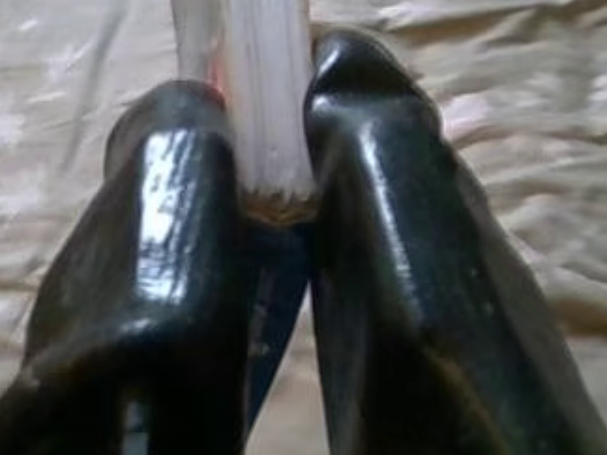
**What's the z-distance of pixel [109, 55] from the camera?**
The depth is 741 mm.

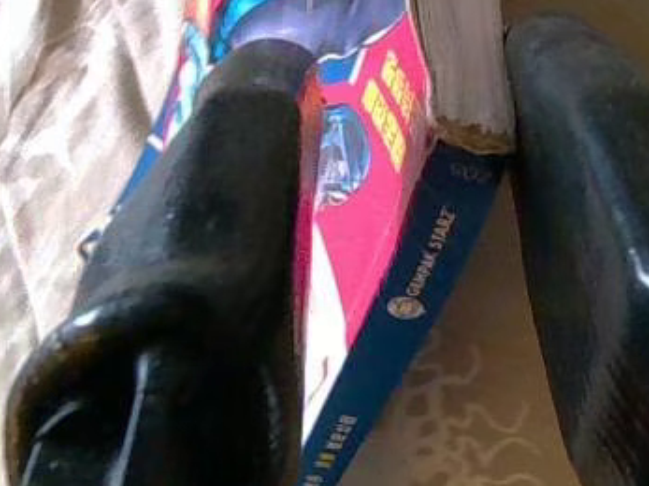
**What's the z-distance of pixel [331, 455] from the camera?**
The depth is 158 mm.

